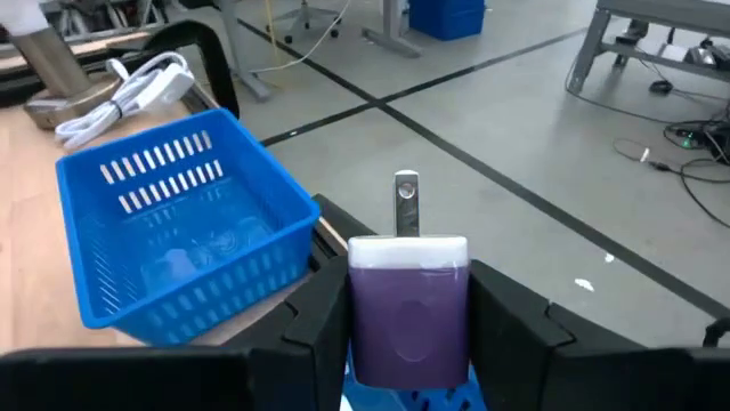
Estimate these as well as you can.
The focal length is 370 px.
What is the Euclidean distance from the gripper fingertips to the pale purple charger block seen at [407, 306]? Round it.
1 in
